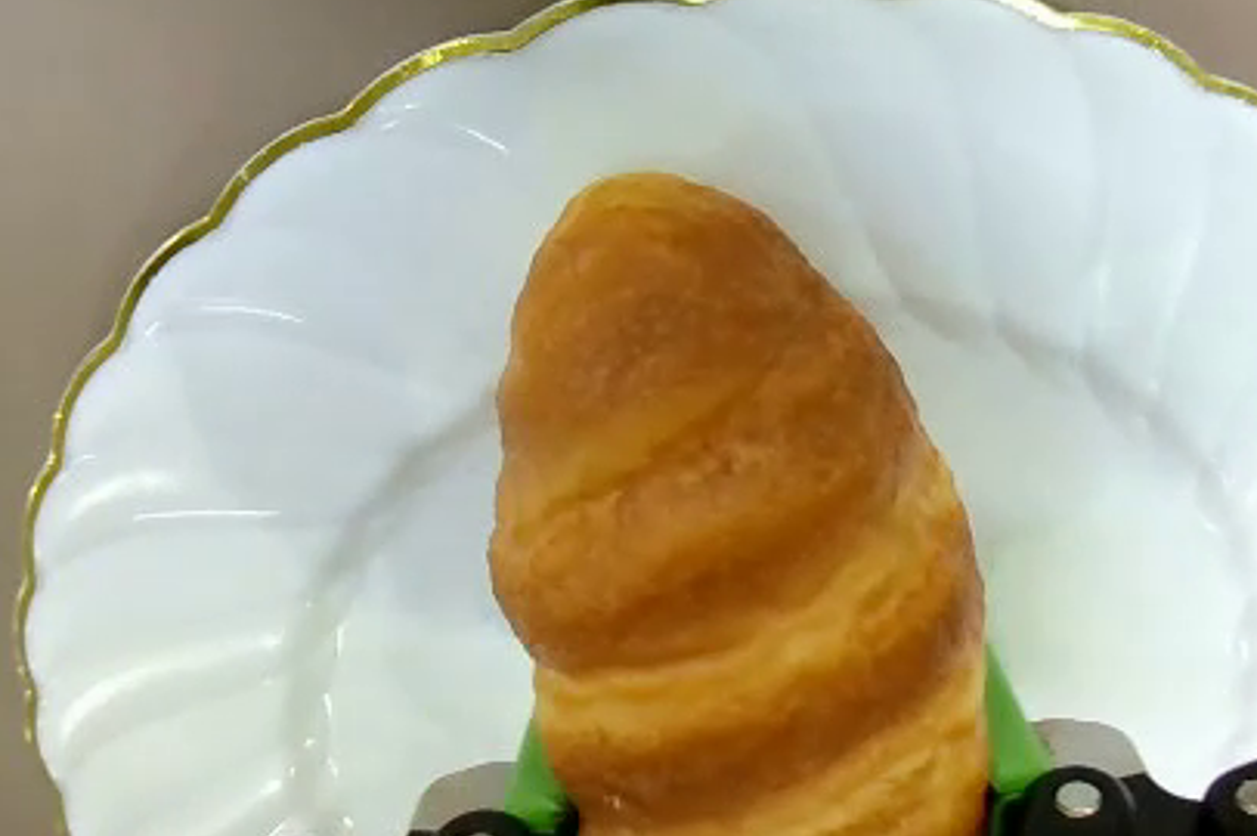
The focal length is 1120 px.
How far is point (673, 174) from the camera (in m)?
0.12
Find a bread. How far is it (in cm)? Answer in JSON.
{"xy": [722, 592], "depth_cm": 10.2}
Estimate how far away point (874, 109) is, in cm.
11.9
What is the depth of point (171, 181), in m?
0.13
